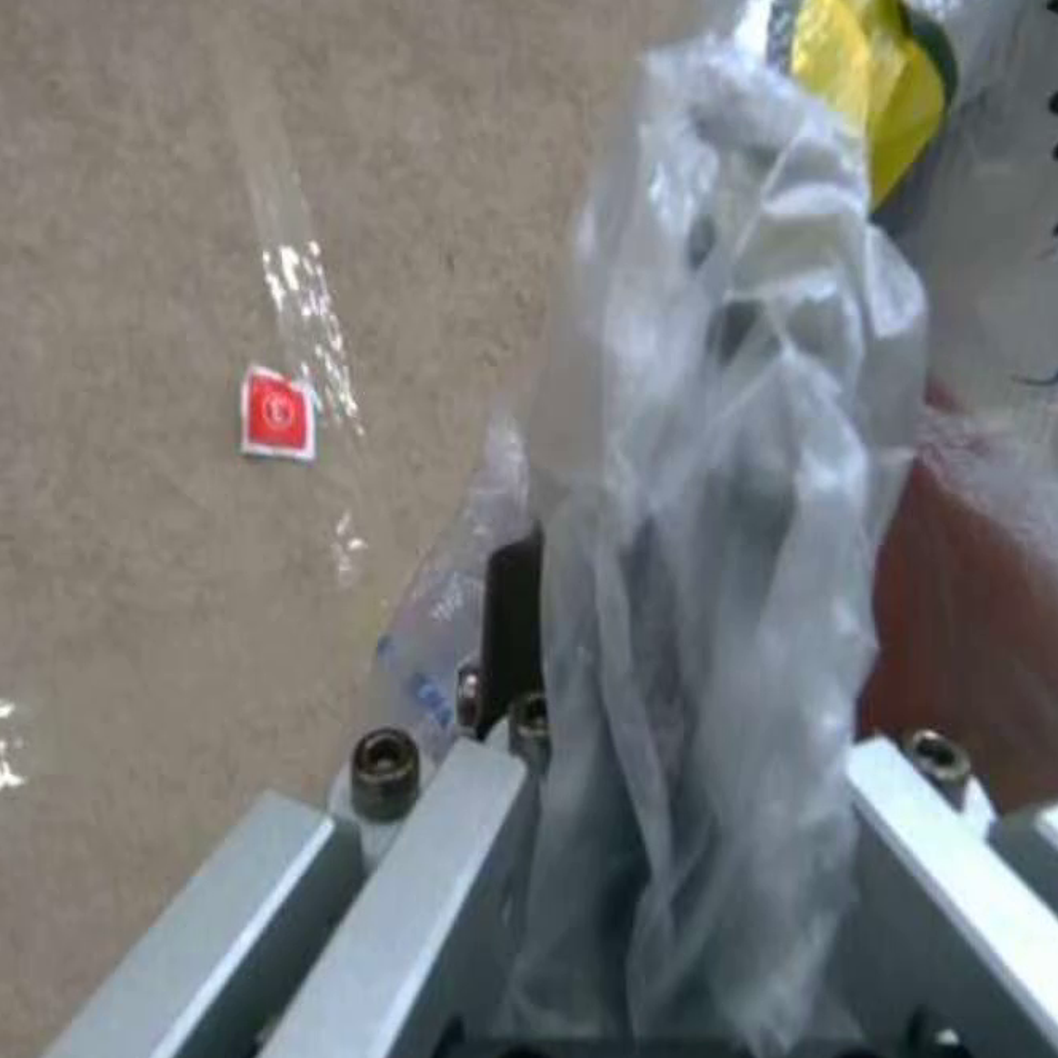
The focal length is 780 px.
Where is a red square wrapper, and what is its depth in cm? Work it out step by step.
Location: (279, 413)
Opposite edges: (241, 413), (314, 413)
Span in the image = 314 - 241 = 73 px
True span ≈ 4.7 cm
Distance = focal length · true span / span in the image = 780 · 4.7 / 73 = 50.2 cm
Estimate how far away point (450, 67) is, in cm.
70.0
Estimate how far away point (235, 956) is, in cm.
7.1
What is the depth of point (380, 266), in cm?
60.0
